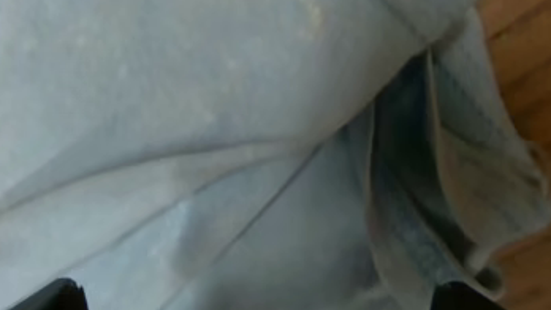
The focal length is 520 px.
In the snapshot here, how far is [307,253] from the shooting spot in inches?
5.74

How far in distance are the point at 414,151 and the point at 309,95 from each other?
0.03 meters

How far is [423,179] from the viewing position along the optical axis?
0.434 ft

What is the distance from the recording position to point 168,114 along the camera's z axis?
5.91 inches

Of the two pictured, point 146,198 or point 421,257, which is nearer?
point 421,257

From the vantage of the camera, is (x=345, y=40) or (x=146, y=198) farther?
(x=146, y=198)

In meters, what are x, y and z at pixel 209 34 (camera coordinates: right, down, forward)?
(-0.019, -0.034, 0.143)

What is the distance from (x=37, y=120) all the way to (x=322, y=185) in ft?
0.31

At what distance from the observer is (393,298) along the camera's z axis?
0.455 feet

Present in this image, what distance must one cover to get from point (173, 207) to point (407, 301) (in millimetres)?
71

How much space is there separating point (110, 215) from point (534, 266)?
12.0 cm

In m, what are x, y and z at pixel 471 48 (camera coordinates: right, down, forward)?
(0.048, -0.026, 0.126)

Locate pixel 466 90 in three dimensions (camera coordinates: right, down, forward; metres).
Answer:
(0.047, -0.016, 0.127)

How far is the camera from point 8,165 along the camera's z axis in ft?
0.55

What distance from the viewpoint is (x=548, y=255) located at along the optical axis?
13.2 cm

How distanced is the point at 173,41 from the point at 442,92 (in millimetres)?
75

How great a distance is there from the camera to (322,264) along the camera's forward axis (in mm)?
145

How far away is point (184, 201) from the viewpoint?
0.15 metres

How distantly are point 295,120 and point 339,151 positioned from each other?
0.01 meters

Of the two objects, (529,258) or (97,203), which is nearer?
(529,258)

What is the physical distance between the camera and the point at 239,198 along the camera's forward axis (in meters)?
0.15
